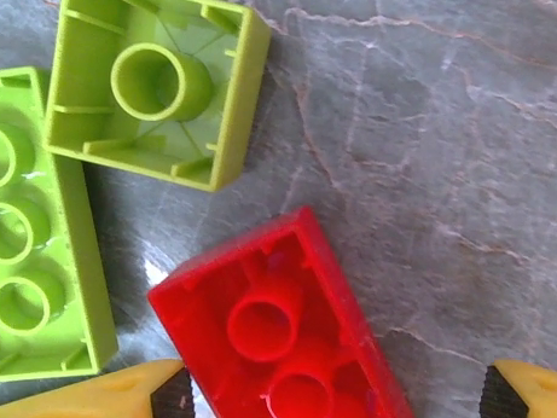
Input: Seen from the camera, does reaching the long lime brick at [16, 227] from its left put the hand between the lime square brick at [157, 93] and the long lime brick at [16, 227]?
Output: No.
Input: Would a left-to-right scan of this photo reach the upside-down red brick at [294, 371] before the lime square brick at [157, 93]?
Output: No.
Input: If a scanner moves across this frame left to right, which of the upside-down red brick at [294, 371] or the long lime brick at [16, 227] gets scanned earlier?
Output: The long lime brick.
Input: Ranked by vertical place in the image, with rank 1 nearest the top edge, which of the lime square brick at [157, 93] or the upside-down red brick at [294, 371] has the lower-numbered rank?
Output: The lime square brick.
